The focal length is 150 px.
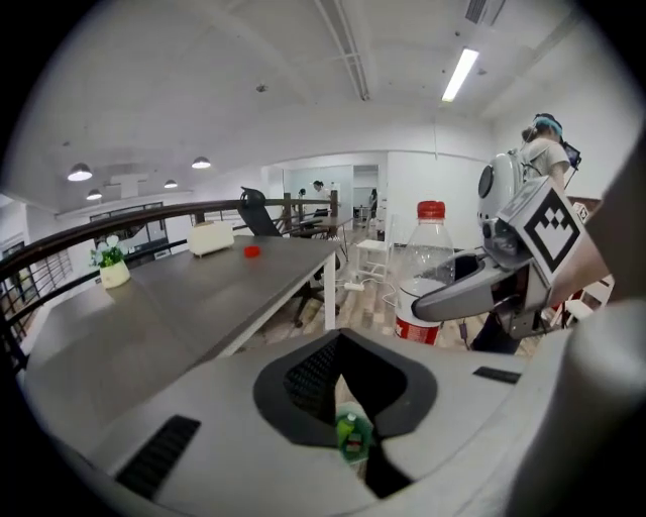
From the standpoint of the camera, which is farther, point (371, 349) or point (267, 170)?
point (267, 170)

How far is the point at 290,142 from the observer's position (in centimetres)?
286.7

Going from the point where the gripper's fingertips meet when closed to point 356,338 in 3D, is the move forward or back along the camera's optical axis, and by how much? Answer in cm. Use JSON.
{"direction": "back", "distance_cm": 2.1}

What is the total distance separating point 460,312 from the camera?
103 mm

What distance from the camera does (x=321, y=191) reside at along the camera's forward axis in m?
4.680

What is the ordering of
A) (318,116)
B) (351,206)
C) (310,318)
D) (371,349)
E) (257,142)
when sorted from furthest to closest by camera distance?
(351,206) → (257,142) → (318,116) → (310,318) → (371,349)

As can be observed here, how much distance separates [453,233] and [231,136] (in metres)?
5.614

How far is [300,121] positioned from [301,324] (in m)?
3.761

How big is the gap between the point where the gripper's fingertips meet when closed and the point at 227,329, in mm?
219

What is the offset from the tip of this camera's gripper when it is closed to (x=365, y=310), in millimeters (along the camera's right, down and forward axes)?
(269, 458, 1223)

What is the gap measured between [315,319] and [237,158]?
165.70 inches

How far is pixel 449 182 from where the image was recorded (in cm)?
253.2

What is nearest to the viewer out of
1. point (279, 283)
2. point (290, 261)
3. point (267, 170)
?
point (279, 283)

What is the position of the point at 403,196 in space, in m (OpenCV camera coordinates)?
(1.405, -1.206, 2.927)

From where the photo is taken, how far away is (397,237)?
322.1 cm

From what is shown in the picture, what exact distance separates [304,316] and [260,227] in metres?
0.816

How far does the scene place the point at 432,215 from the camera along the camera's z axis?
136 millimetres

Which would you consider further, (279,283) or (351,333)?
(279,283)

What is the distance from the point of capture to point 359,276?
1991 millimetres

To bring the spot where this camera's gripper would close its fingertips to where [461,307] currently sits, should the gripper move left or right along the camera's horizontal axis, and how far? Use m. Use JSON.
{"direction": "right", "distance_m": 0.097}

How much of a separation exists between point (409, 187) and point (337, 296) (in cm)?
267.0

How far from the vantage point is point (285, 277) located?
39.5cm

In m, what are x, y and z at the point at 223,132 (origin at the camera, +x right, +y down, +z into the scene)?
(-2.607, -2.841, 2.531)

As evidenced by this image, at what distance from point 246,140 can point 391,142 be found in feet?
10.761

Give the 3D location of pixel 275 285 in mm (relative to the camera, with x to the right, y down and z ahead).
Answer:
(-147, 75, 354)

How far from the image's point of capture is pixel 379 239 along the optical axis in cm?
341.1

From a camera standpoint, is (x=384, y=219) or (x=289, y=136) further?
(x=384, y=219)
